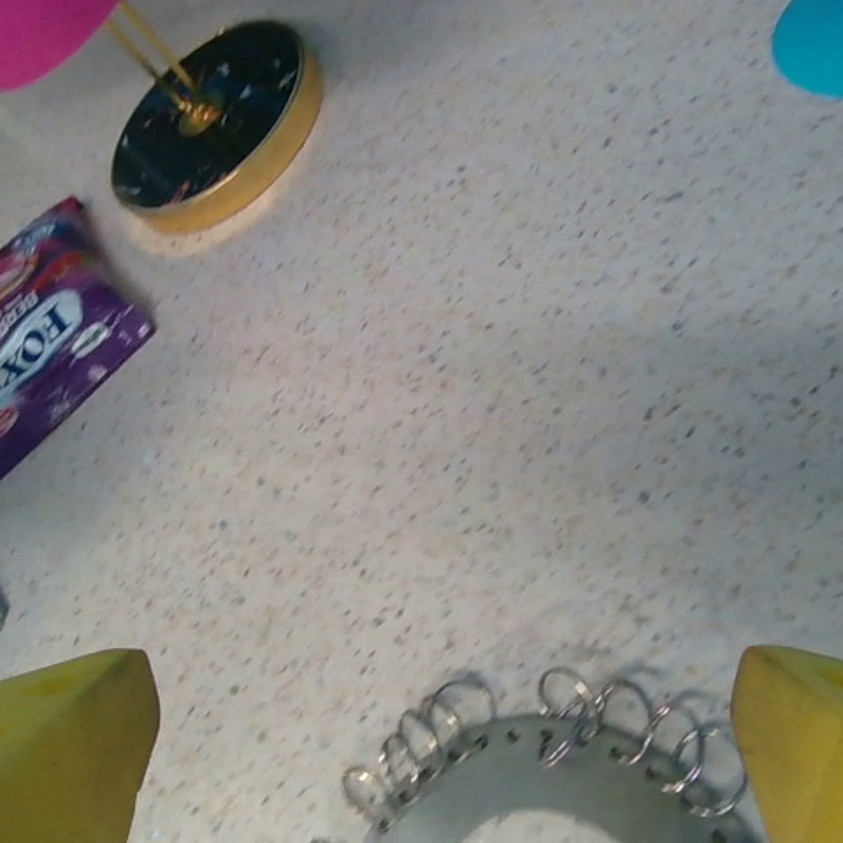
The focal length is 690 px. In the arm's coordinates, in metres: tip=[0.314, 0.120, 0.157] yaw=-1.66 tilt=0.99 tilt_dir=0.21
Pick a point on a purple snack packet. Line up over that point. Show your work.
Purple snack packet: pixel (37, 329)
Going straight down, the gripper lands at: (638, 733)
Error right in the picture ≈ -0.313 m
Error up in the picture ≈ 0.225 m
Picture right, in the arm's axes = (cos(yaw), sin(yaw)) = (cos(-1.66), sin(-1.66)) = (-0.089, -0.996)
Picture up, in the arm's axes = (-sin(yaw), cos(yaw)) = (0.996, -0.089)
Move = error right × picture right + error up × picture up = -0.313 × (-0.089, -0.996) + 0.225 × (0.996, -0.089) = (0.252, 0.292) m
Target = tip + move = (0.314, 0.120) + (0.252, 0.292) = (0.566, 0.412) m
Length of the move = √(0.252² + 0.292²) = 0.386 m
Lined up already (within 0.02 m)? 0.386 ≥ 0.02, so no
